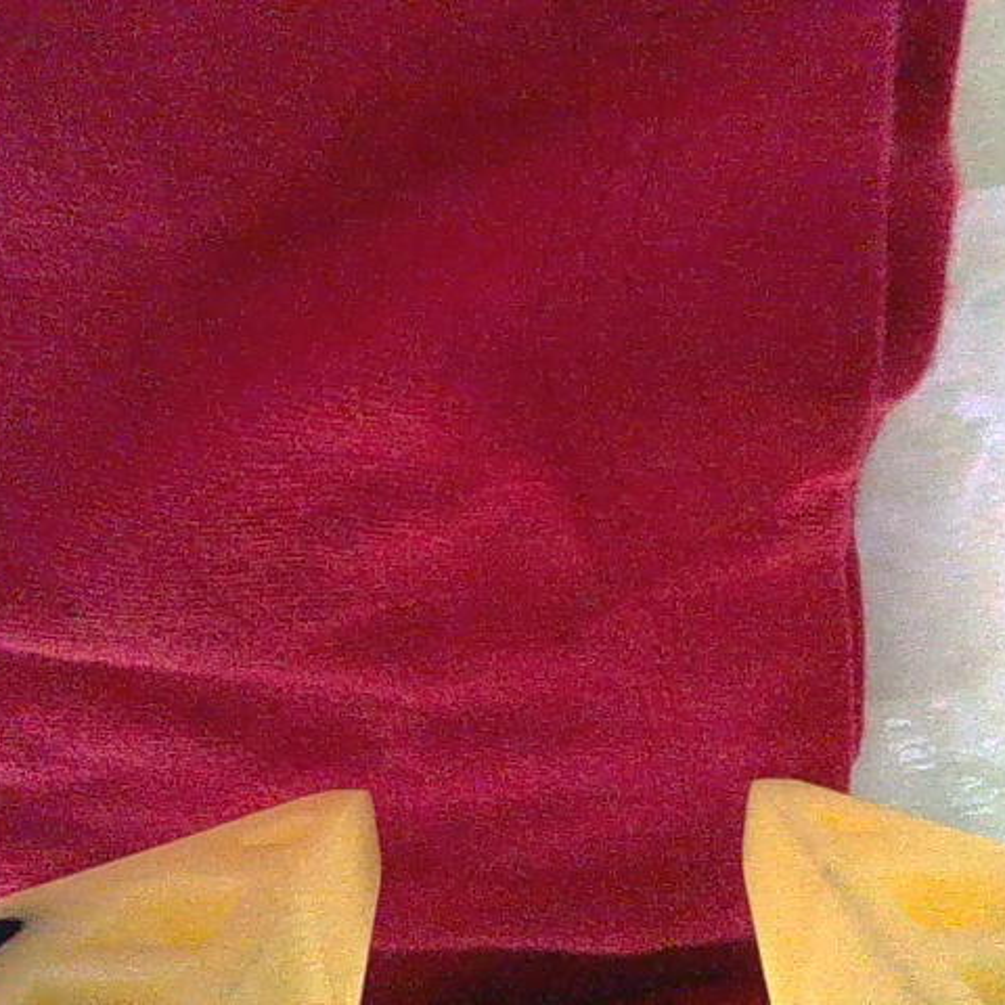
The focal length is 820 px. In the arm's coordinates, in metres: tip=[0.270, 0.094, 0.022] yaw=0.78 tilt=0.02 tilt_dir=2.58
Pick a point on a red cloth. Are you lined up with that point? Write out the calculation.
Red cloth: at (386, 388)
Where the gripper would land: (563, 798)
Error right in the picture ~ -0.014 m
Error up in the picture ~ 0.051 m
Picture right, in the arm's axes = (cos(yaw), sin(yaw)) = (cos(0.78), sin(0.78)) = (0.711, 0.703)
Picture up, in the arm's axes = (-sin(yaw), cos(yaw)) = (-0.703, 0.711)
Move = error right * picture right + error up * picture up = -0.014 * (0.711, 0.703) + 0.051 * (-0.703, 0.711) = (-0.046, 0.026) m
Goal = tip + move = (0.270, 0.094) + (-0.046, 0.026) = (0.224, 0.120) m
Length of the move = sqrt((-0.046)**2 + 0.026**2) = 0.053 m
Lined up (within 0.02 m)? 0.053 >= 0.02, so no
